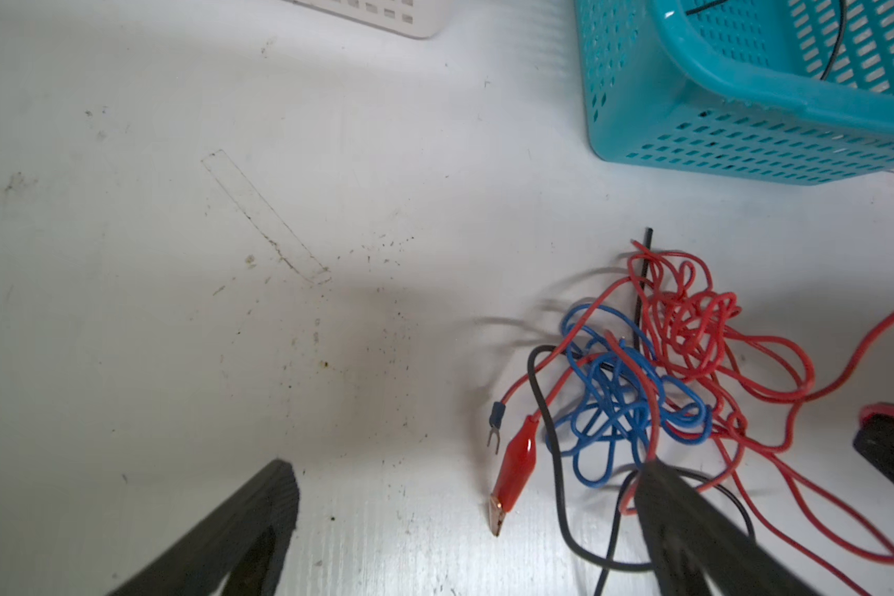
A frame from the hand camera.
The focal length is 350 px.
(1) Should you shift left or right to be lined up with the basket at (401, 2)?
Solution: The answer is left.
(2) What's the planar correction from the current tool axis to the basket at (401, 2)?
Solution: Move the gripper 3.8 centimetres to the left and 13.1 centimetres up.
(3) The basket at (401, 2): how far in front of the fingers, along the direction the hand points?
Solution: 18.0 centimetres.
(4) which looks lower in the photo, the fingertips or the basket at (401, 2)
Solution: In the photo, the fingertips appear lower than the basket at (401, 2).
